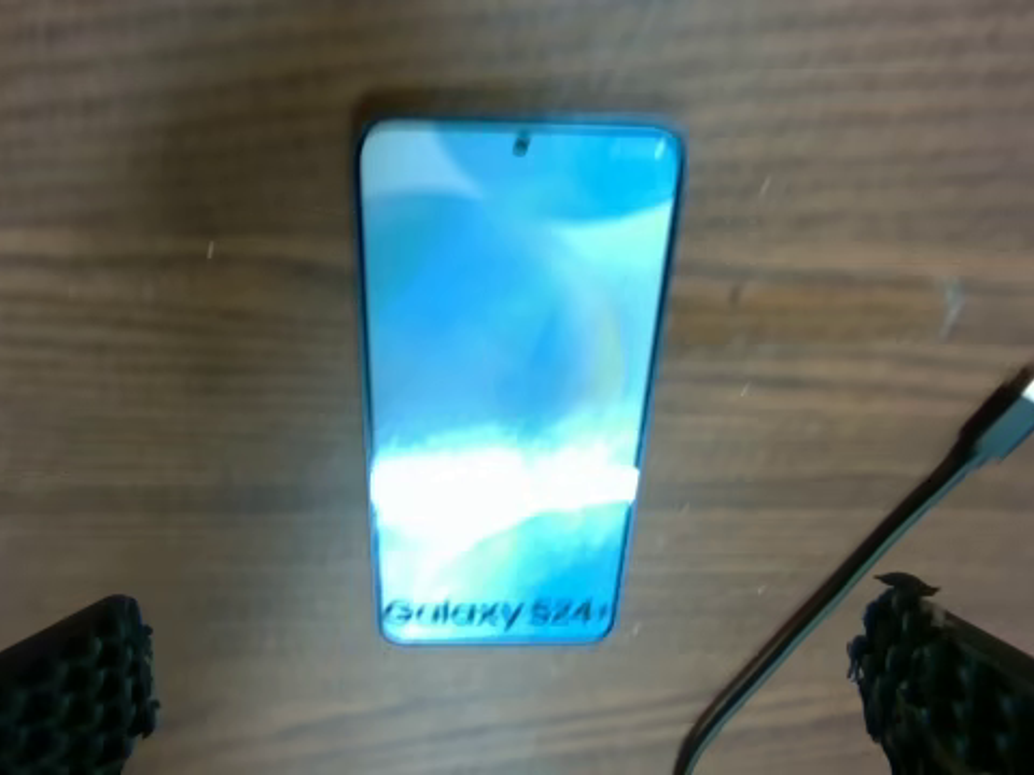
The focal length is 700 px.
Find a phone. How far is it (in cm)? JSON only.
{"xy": [518, 212], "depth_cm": 16.2}
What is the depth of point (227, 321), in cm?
17.9
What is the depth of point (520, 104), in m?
0.160
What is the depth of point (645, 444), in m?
0.203
